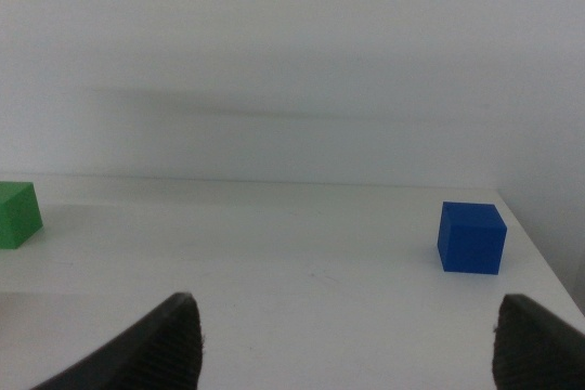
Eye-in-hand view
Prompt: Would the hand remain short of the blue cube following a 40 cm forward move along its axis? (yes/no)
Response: no

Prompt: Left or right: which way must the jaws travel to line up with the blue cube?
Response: right

